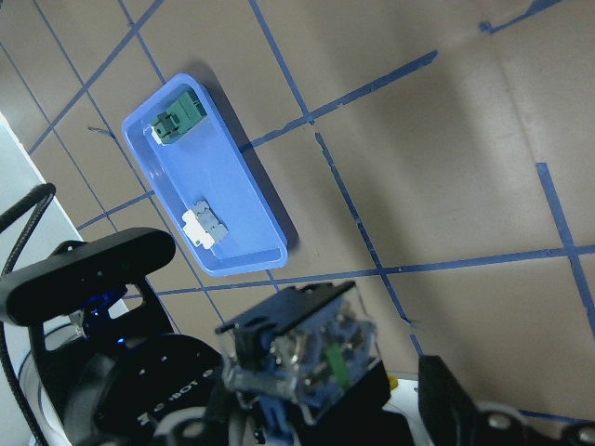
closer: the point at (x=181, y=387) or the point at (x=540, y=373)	The point at (x=181, y=387)
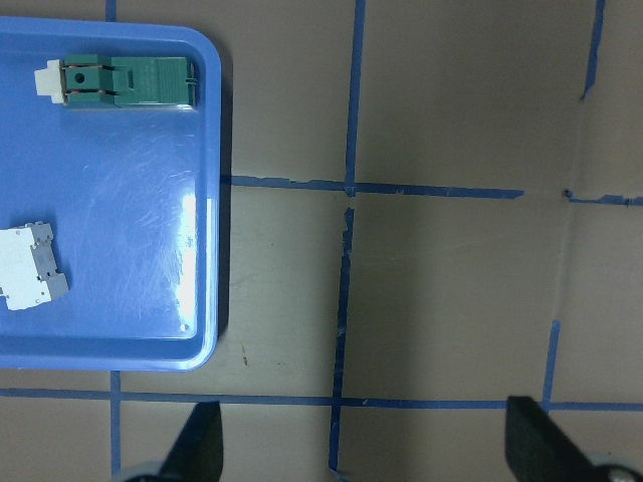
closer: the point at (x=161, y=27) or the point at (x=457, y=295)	The point at (x=161, y=27)
